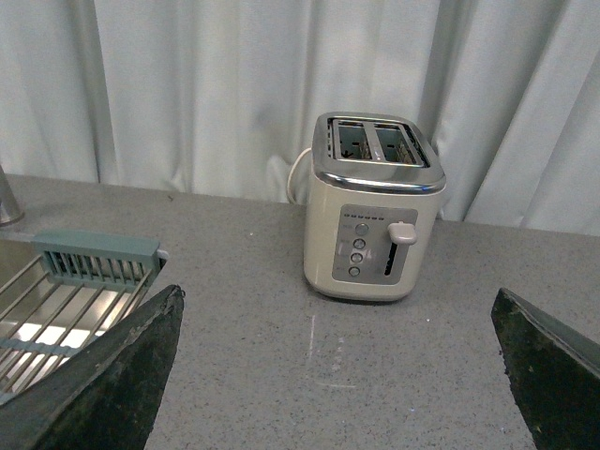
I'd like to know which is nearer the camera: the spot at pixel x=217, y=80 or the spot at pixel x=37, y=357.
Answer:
the spot at pixel x=37, y=357
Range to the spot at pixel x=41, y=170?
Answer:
approximately 71.4 cm
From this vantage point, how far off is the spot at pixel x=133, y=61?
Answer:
approximately 57.8 cm
